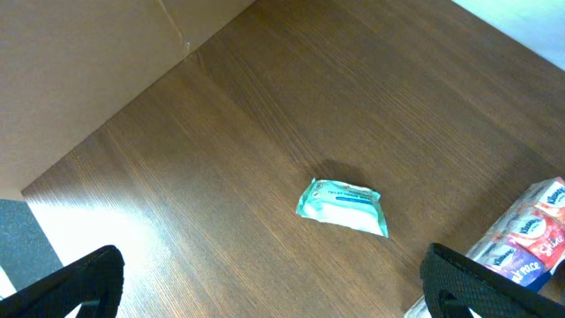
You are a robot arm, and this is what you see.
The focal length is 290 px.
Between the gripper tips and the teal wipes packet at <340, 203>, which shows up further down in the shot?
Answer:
The gripper tips are further down in the shot.
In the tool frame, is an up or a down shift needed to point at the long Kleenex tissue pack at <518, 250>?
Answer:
You'd move down.
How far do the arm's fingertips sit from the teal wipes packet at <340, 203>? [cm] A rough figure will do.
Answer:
Around 31 cm, I'd say.
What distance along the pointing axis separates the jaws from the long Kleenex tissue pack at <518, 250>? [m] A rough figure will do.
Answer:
I'd say 0.19 m.
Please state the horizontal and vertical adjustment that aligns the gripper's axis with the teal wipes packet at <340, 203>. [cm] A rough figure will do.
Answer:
It's 8 cm to the right and 15 cm down in the gripper's frame.
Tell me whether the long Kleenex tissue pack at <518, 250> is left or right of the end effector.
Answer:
Hmm, right.
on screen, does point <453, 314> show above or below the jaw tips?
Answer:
Point <453, 314> appears below the jaw tips in the photo.
